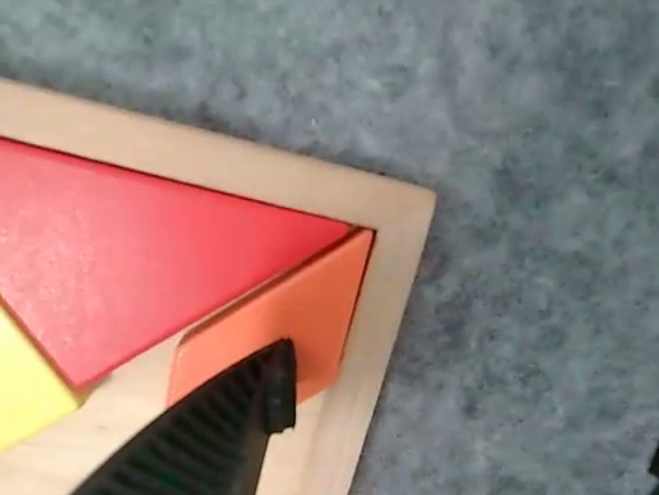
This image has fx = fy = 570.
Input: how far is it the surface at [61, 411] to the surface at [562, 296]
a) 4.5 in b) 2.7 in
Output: a
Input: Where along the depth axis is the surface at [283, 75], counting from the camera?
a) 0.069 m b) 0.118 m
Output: b
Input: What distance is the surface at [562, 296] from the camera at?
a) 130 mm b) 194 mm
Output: a
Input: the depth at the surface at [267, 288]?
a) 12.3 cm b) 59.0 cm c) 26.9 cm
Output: a
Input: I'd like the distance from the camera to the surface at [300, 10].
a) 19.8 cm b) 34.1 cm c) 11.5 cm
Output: c
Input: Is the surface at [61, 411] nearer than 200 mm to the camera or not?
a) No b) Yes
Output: b
